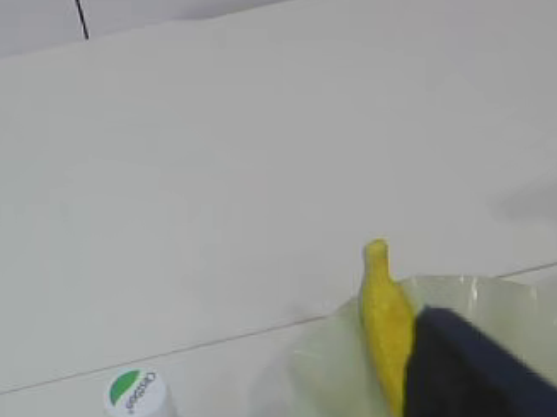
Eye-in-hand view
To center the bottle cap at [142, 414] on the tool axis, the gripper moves 12 mm to the left and 175 mm down.
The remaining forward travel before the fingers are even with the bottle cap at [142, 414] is 209 mm.
